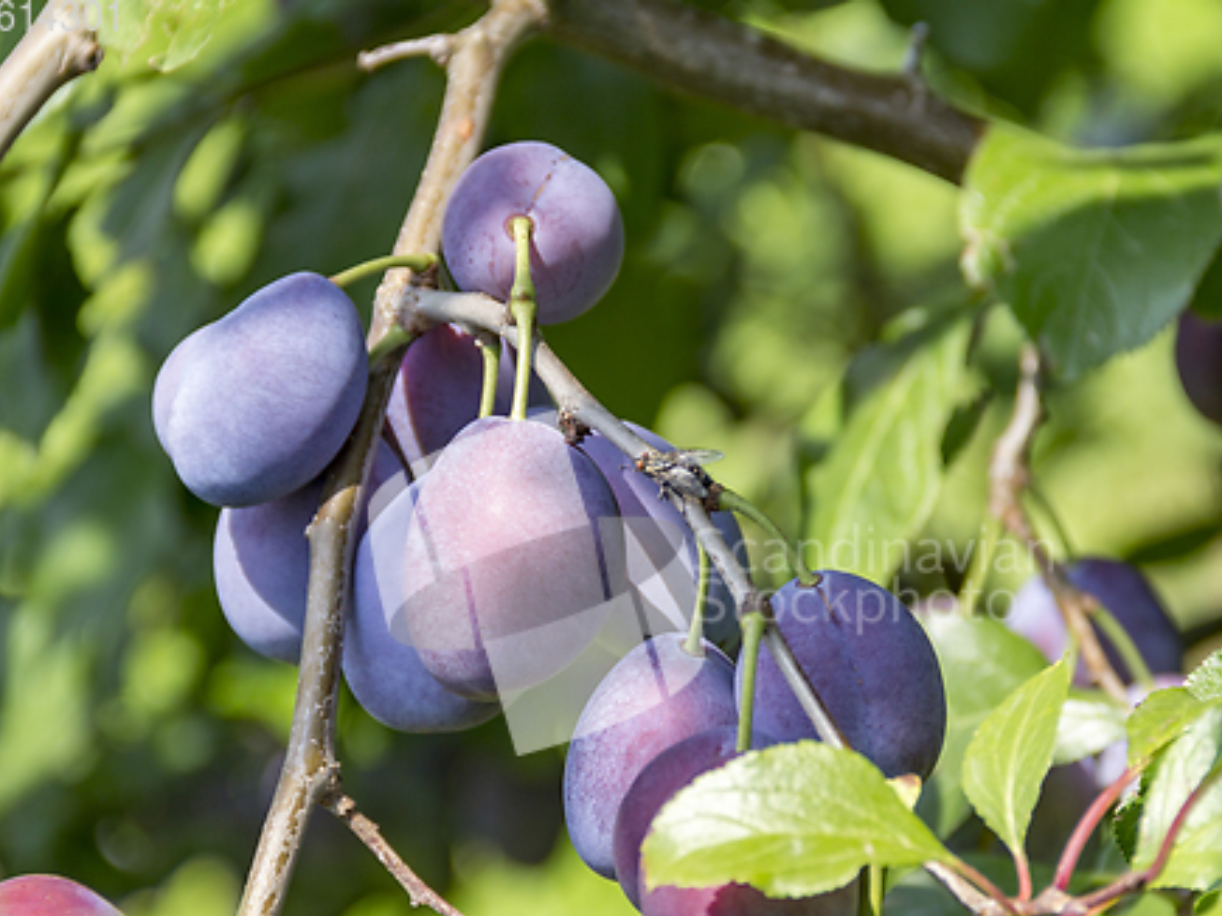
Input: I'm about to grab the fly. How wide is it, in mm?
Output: 6 millimetres
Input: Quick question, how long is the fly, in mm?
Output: 12 millimetres
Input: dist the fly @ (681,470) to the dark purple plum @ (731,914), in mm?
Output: 69 millimetres
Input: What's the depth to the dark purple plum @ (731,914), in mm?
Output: 308 millimetres
